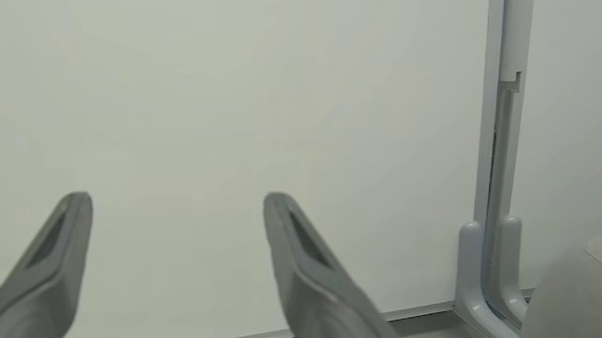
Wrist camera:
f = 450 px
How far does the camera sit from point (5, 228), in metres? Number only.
0.63
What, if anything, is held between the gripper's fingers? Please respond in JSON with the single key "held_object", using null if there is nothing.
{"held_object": null}
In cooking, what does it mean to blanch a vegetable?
To blanch a vegetable is to boil it briefly and then cool it quickly, usually in iced water.
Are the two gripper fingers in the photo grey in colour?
Yes, both of the gripper fingers are grey.
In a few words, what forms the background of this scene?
Plain, pale upright panels
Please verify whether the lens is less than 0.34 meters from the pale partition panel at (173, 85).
no
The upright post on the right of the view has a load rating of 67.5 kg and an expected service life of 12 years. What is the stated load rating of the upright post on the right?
The stated load rating of the upright post is 67.5 kg.
